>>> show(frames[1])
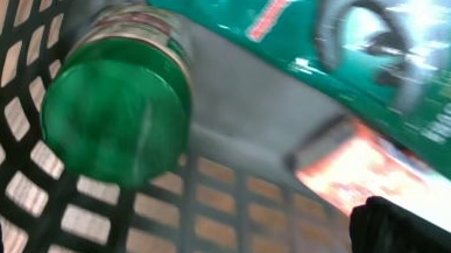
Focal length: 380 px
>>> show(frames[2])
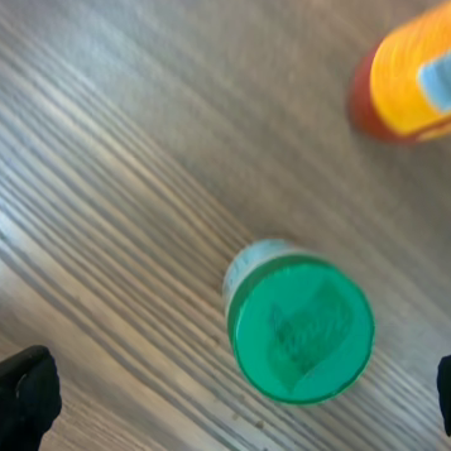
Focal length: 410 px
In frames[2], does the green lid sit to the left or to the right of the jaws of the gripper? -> right
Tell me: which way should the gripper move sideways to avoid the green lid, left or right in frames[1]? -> right
